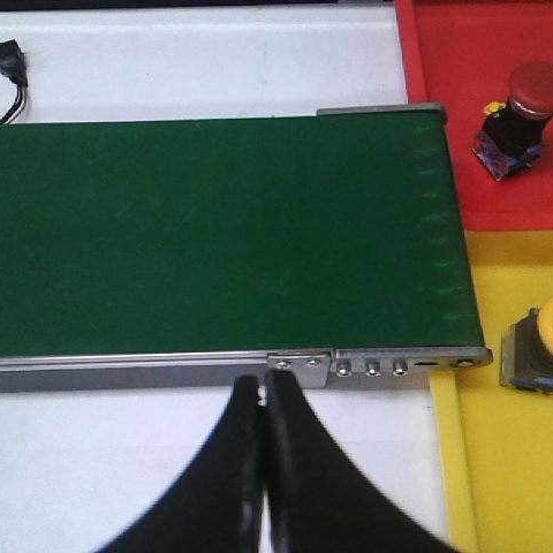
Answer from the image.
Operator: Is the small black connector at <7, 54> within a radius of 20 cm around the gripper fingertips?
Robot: no
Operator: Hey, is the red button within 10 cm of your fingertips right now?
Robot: no
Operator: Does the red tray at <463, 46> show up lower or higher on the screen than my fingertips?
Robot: In the shot, the red tray at <463, 46> appears higher than the fingertips.
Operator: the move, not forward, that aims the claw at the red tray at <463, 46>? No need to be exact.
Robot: You'd go 16 cm right and 7 cm up.
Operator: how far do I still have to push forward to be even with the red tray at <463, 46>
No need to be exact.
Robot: Roughly 40 cm ahead of the tips.
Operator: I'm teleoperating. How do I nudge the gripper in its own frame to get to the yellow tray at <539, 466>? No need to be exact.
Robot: 15 cm right, 15 cm down and 17 cm forward, gripper frame.
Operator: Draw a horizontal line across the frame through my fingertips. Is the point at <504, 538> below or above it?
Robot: In the frame, the point at <504, 538> is below the fingertips.
